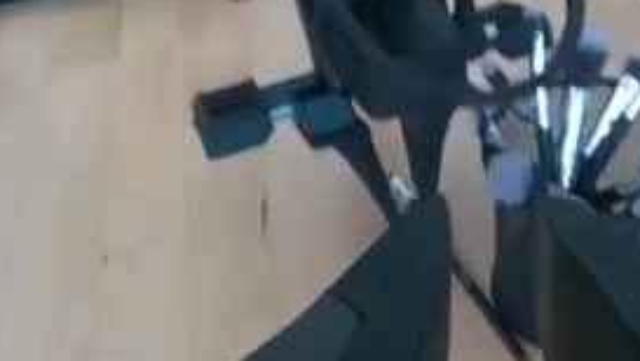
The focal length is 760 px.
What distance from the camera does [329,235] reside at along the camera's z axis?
42.3 centimetres

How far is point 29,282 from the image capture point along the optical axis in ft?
1.428

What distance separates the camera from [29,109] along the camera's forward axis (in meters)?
0.545

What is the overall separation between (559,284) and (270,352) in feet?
0.135

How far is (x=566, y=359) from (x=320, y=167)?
0.373m

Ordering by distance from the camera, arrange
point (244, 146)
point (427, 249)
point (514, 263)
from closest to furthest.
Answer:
point (427, 249) < point (514, 263) < point (244, 146)

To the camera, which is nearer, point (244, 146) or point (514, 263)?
point (514, 263)

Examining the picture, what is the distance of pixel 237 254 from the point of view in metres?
0.425

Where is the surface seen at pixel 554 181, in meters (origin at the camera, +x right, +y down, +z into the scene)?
(0.098, 0.001, 0.309)

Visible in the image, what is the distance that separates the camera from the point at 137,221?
454mm

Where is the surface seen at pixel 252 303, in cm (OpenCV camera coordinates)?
(-3.3, 6.2, 40.1)

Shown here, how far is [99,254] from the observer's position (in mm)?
442

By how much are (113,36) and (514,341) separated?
387 mm

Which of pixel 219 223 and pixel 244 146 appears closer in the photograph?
pixel 244 146

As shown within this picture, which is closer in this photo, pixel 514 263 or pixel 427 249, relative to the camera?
pixel 427 249

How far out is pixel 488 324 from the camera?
14.49 inches

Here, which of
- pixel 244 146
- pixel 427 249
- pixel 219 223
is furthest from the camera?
pixel 219 223

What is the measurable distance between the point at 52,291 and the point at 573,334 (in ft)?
1.253

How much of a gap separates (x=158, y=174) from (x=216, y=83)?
8.7 cm

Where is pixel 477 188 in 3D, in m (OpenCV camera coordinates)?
(0.090, 0.005, 0.429)

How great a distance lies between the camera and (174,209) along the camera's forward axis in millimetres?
457

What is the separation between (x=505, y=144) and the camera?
295 mm
